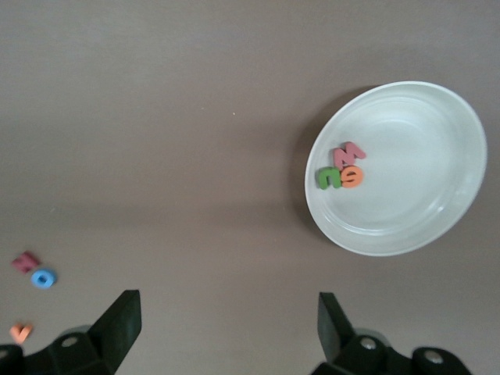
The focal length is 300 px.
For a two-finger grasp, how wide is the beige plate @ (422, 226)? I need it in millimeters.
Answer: About 199 millimeters
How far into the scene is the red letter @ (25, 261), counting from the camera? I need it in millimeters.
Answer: About 367 millimeters
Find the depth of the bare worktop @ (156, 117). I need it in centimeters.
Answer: About 32.2 centimeters
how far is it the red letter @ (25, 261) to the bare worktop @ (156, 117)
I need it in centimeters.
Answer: About 24.5 centimeters
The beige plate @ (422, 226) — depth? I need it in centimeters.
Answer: About 36.5 centimeters
